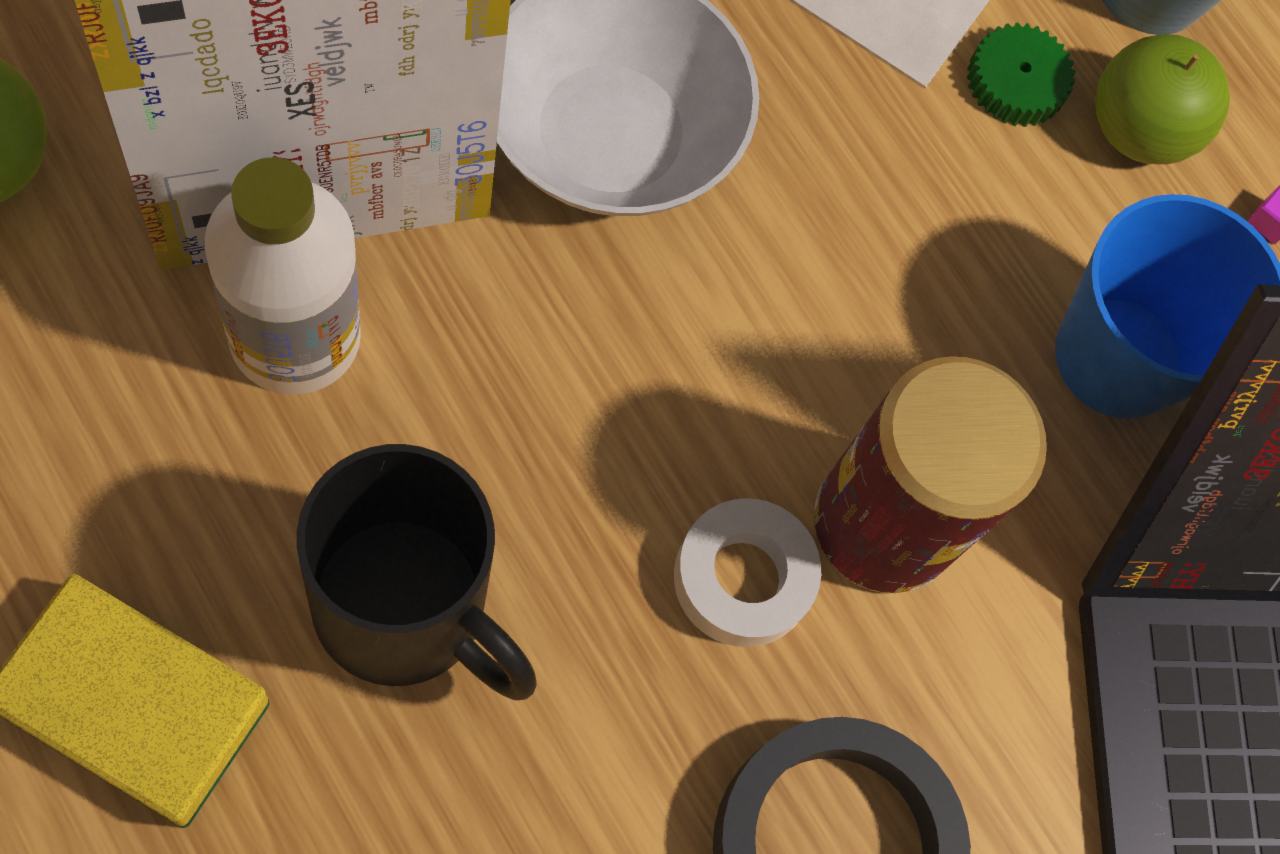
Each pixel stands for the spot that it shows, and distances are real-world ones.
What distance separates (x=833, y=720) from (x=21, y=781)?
12.94 inches

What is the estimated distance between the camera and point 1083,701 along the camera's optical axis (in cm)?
75.1

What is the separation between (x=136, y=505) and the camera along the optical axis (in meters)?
0.728

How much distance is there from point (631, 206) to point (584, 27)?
96 millimetres

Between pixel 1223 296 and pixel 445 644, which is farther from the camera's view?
pixel 1223 296

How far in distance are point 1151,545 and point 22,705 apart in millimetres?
464

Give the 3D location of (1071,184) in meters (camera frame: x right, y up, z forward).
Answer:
(0.212, 0.119, 0.841)

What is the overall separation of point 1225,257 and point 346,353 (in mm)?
392

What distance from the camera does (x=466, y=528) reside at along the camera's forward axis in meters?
0.697

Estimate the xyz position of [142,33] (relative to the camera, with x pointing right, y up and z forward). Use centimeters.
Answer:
(-17.2, 13.6, 59.4)

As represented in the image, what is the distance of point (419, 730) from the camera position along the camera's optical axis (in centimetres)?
71.1

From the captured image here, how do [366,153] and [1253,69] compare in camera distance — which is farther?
[1253,69]

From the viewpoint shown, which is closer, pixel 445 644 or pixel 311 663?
pixel 445 644

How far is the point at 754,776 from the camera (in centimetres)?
69.8

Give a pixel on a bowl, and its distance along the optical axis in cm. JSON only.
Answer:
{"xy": [625, 101], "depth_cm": 82.0}

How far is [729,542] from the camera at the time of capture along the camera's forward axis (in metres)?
0.750

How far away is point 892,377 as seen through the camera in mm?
793

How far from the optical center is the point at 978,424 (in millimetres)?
656
